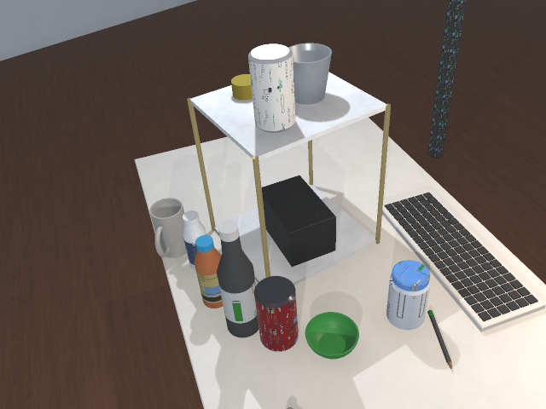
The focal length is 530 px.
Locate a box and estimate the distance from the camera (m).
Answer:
(299, 221), 0.992 m

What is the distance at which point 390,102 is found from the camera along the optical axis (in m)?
2.870

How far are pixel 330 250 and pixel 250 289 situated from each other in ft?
0.824

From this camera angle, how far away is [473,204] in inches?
85.12

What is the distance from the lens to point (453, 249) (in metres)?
1.025

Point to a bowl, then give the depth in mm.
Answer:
[332, 335], 899 mm

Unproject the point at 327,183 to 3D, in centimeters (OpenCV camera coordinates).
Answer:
(12.8, -4.9, 124.1)

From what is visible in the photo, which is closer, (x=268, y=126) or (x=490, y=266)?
(x=268, y=126)

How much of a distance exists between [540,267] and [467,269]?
1.074m

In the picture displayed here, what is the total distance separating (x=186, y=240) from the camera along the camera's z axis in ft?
3.287

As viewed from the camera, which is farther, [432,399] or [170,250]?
[170,250]

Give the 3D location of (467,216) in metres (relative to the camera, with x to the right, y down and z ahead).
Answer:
(0.414, 0.026, 1.116)

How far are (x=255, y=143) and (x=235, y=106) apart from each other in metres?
0.128

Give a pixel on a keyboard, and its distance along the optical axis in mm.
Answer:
(461, 262), 997 mm

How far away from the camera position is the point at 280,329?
0.844 m

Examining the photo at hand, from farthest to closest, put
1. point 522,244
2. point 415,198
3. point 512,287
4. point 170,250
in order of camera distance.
point 522,244 > point 415,198 > point 170,250 > point 512,287

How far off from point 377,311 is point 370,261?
0.126 meters

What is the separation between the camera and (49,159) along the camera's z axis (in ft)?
8.708

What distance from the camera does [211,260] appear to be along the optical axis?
901 mm

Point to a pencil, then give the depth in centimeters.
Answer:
(440, 339), 87.3 centimeters

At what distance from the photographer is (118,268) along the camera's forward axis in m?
2.010
